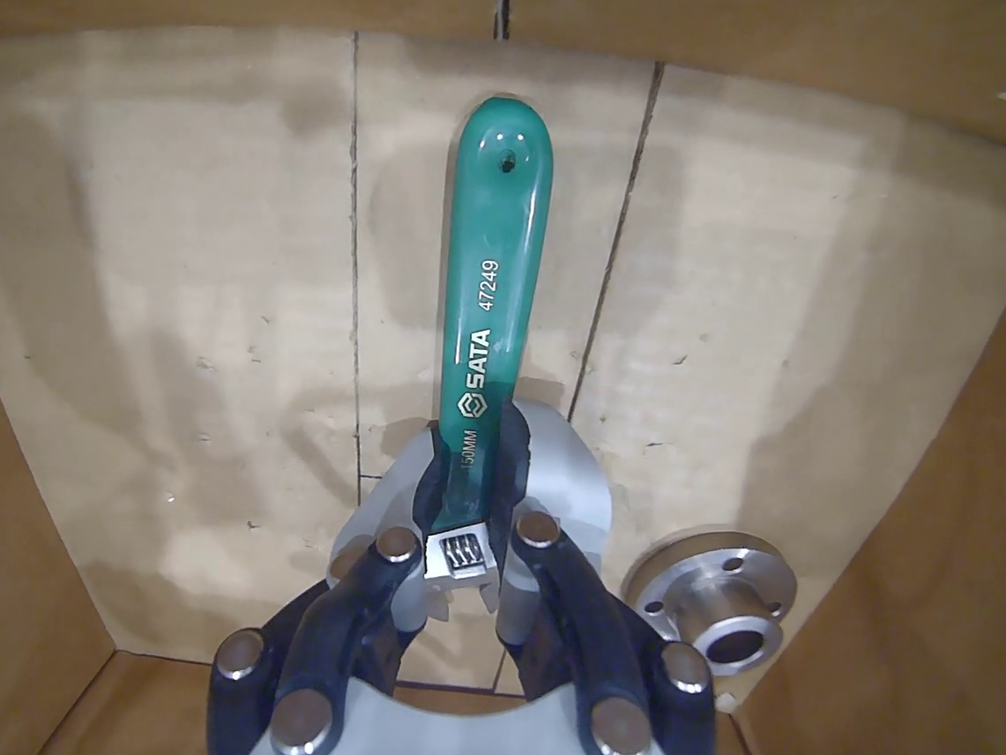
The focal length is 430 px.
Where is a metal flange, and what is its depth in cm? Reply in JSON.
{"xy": [715, 603], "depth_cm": 13.0}
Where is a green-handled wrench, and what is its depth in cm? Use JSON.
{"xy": [490, 338], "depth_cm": 10.4}
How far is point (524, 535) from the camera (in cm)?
8.6
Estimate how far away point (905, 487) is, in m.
0.124
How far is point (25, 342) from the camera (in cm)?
11.6
